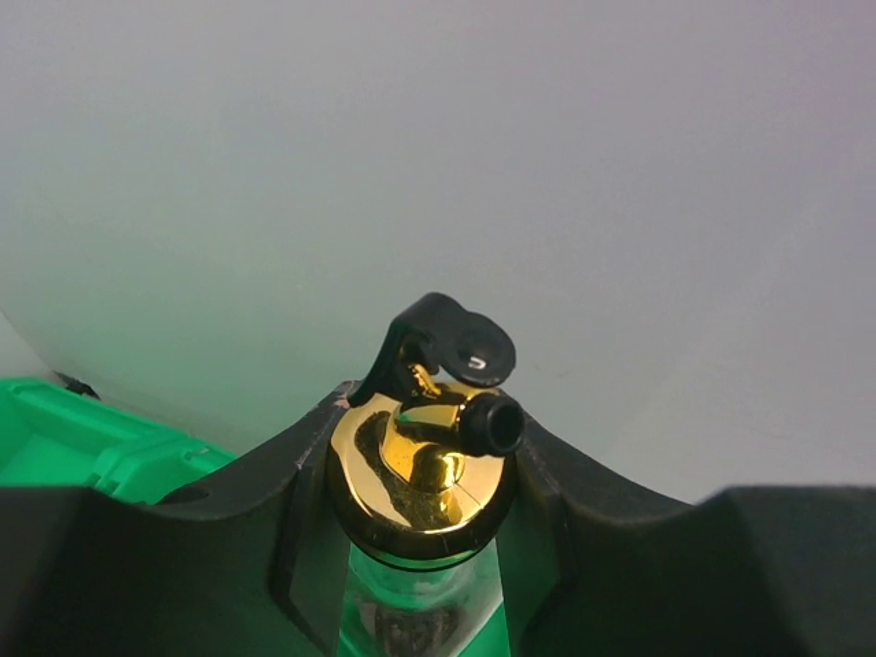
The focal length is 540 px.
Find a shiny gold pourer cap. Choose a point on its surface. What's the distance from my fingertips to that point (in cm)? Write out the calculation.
Where the fingertips would meet: at (422, 398), depth ≈ 14.9 cm
Shiny gold pourer cap: at (420, 455), depth ≈ 10.4 cm
Ahead = object depth - fingertip depth = 10.4 - 14.9 = -4.5 cm
Right of the fingertips ≈ 0.0 cm
Down from the fingertips ≈ 0.6 cm
Straight-line distance = sqrt(ahead^2 + right^2 + down^2) = sqrt((-4.5)^2 + 0.0^2 + 0.6^2) = 4.5 cm
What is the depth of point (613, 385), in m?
0.22
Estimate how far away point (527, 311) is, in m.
0.20
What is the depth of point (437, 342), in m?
0.11
